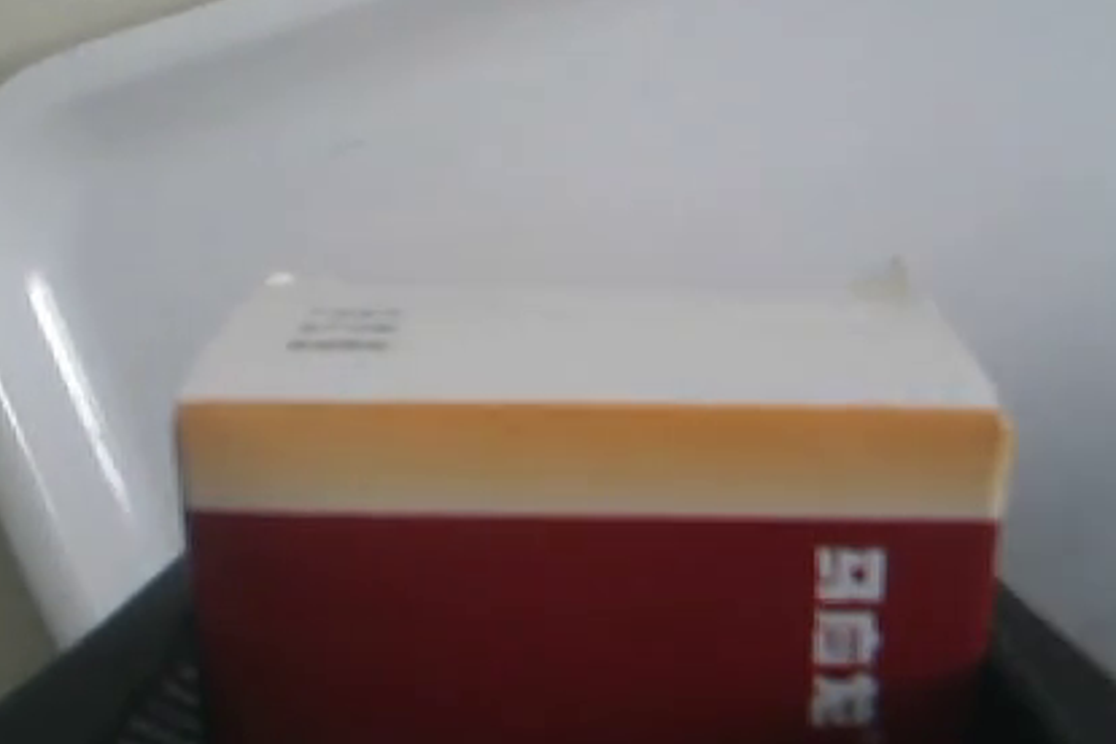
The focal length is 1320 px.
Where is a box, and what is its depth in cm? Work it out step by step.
Location: (597, 594)
Endpoints: (199, 628), (987, 631)
Span in pixels = √((987 - 199)² + (631 - 628)²) = 788 px
Real span ≈ 5.6 cm
Distance from the camera = focal length · real span / span in pixels = 1320 · 5.6 / 788 = 9.4 cm
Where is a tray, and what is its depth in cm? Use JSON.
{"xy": [1063, 17], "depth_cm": 21.5}
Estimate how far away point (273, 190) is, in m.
0.195
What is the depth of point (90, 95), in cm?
18.2
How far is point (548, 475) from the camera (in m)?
0.088
